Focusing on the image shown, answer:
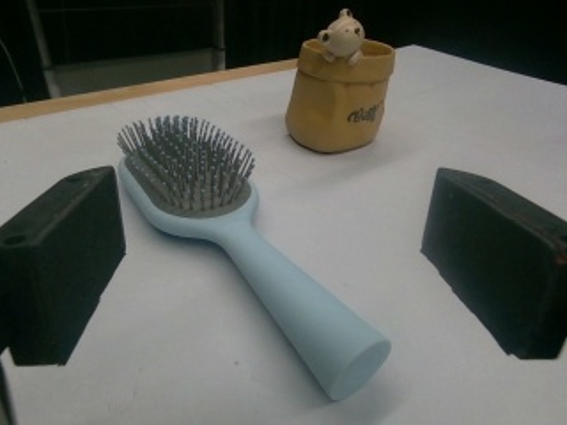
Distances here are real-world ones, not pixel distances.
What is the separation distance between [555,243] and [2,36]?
67.46 inches

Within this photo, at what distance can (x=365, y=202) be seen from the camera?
0.890ft

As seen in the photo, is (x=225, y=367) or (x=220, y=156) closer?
(x=225, y=367)

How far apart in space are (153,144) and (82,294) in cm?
18.2

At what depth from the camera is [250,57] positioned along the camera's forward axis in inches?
80.78

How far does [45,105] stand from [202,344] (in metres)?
0.362

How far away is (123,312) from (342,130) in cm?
21.5

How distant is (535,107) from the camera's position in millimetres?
456

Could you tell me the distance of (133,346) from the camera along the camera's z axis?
6.45 inches

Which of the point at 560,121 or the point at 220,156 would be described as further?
the point at 560,121

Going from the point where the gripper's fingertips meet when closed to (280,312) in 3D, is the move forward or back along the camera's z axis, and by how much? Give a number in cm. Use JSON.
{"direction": "forward", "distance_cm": 5.6}

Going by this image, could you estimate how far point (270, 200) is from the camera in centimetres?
26.5

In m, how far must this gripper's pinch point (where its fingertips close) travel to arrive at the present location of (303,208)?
0.153

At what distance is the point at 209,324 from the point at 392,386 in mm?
83

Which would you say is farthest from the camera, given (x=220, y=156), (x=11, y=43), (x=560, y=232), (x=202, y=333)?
(x=11, y=43)

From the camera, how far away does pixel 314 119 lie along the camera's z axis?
31.1 centimetres

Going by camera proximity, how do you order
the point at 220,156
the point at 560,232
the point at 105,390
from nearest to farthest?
the point at 560,232
the point at 105,390
the point at 220,156

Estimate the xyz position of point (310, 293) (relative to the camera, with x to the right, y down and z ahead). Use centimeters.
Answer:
(1.1, 3.4, 16.2)

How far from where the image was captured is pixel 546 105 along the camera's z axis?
18.17 inches

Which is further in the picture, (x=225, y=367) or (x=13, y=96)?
(x=13, y=96)

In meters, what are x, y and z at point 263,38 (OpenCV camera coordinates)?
(-0.115, -0.947, 2.082)

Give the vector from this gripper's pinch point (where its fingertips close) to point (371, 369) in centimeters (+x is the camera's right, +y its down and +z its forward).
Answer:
(3.7, 6.5, 4.4)

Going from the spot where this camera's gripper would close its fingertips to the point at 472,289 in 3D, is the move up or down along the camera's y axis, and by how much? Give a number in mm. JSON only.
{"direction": "down", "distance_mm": 22}

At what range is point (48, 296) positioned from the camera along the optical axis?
6.7 cm

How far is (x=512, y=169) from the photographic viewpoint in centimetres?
33.0

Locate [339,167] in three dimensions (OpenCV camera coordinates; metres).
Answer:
(0.044, -0.036, 0.311)

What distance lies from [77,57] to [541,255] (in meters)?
1.785
